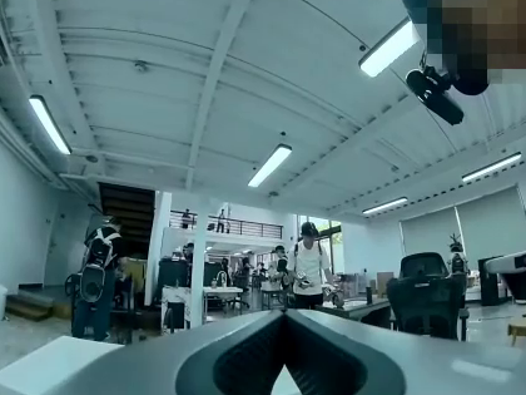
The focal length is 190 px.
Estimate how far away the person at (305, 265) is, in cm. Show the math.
True size ≈ 47.9 cm
Endpoints: (288, 265), (327, 265)
Size in pixels = 327 − 288 = 39 px
Distance = focal length × true size ÷ size in pixels = 190 × 47.9 ÷ 39 = 233.4 cm
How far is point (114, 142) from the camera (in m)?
2.296
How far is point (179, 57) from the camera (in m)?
1.321
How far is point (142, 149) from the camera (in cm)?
259.2
